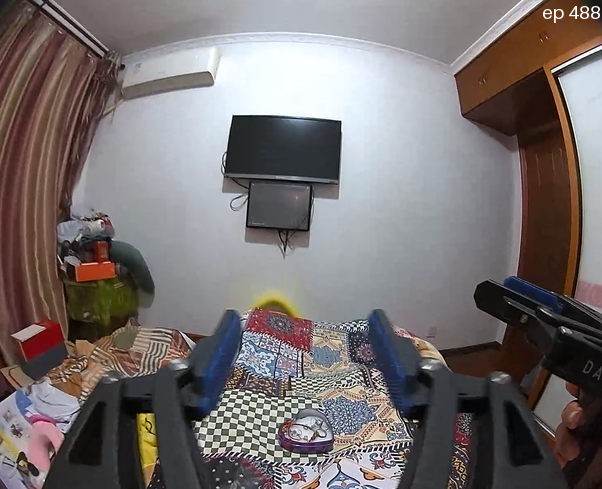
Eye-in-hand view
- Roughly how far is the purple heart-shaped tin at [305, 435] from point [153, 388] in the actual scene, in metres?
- 0.42 meters
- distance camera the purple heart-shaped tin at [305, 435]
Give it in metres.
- 0.36 meters
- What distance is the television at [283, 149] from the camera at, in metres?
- 1.52 meters
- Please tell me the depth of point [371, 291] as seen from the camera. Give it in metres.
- 1.68 meters
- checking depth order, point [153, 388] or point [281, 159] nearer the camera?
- point [153, 388]
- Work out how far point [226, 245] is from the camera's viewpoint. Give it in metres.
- 1.62 meters
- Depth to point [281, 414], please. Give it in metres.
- 0.43 meters
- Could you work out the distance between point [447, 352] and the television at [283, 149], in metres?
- 2.04 meters
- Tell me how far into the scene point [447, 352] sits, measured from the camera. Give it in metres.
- 1.74 meters
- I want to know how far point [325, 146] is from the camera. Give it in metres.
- 1.53 meters
